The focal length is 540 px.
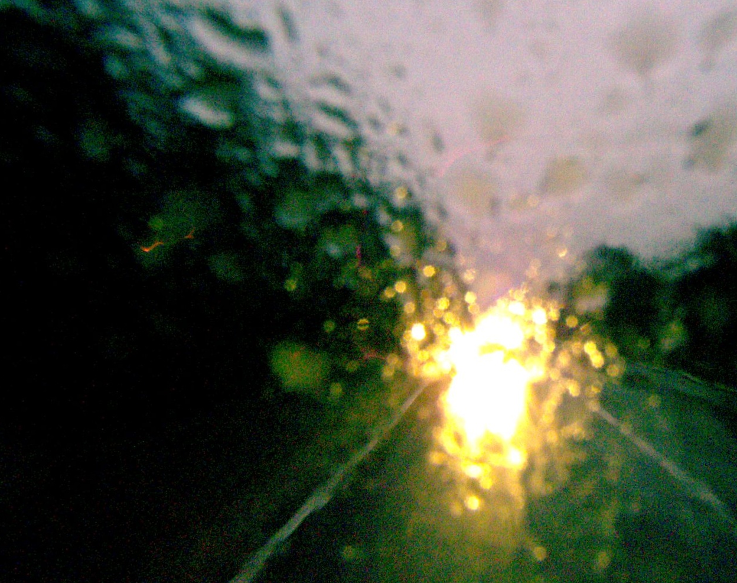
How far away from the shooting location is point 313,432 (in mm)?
9337

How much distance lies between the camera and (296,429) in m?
9.70

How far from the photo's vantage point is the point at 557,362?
19.0 meters

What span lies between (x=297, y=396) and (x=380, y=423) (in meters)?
5.57

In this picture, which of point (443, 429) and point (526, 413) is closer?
point (443, 429)

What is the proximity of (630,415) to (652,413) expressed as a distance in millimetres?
511

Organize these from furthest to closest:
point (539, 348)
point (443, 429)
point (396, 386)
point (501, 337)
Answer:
point (539, 348) → point (501, 337) → point (396, 386) → point (443, 429)

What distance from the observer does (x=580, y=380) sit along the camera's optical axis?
13144mm

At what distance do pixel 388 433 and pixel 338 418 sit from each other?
2.57 m

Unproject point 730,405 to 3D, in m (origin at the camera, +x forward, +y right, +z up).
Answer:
(8.59, 6.50, -2.05)

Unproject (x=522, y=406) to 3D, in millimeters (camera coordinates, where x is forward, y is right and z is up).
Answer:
(9684, 2843, -2153)

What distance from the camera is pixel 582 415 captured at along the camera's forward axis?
8.48 metres

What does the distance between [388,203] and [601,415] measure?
3423 cm

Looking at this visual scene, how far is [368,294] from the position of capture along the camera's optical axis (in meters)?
41.4

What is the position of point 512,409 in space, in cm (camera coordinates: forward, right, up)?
(932, 255, -212)

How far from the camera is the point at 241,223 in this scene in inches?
841

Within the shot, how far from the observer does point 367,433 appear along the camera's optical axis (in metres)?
8.43

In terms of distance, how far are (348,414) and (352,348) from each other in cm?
2924

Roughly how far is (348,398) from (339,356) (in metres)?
20.7

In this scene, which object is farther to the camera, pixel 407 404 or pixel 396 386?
pixel 396 386

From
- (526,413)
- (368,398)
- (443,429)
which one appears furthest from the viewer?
(368,398)

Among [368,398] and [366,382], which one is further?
[366,382]

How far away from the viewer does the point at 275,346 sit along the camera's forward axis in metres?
24.3
